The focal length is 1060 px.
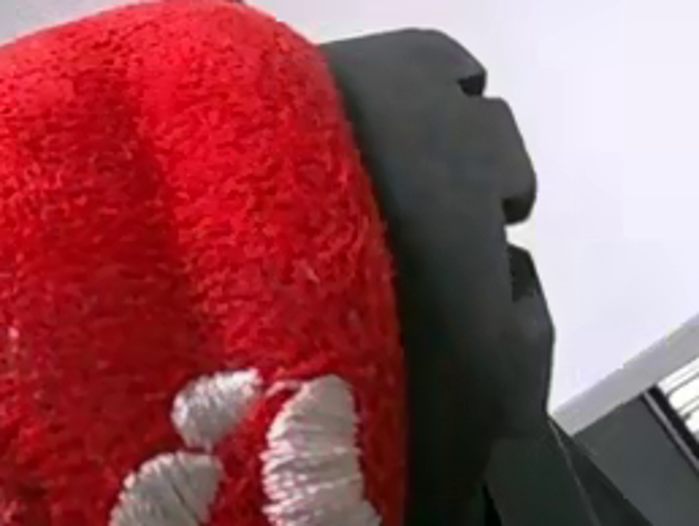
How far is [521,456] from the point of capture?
7.1 cm

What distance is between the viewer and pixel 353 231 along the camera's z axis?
0.06 meters

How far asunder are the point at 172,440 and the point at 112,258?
11 millimetres

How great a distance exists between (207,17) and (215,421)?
2.8 centimetres

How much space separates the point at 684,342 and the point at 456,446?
96.3 centimetres

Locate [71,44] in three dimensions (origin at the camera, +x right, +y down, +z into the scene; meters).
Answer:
(-0.018, -0.014, 0.067)

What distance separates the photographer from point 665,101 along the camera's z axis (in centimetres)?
96.0

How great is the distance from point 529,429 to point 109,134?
3.3 cm

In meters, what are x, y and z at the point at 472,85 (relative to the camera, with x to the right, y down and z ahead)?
(0.009, -0.013, 0.078)

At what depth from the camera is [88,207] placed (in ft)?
0.20

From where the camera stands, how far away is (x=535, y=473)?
2.74 inches

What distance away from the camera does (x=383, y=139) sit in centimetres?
7.0

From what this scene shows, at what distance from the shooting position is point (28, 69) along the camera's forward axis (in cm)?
6.4

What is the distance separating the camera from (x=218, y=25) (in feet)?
0.23

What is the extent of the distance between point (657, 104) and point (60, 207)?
37.60 inches

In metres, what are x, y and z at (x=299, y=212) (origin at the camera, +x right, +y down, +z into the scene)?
(-0.003, -0.003, 0.061)

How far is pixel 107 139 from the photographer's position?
0.206 ft
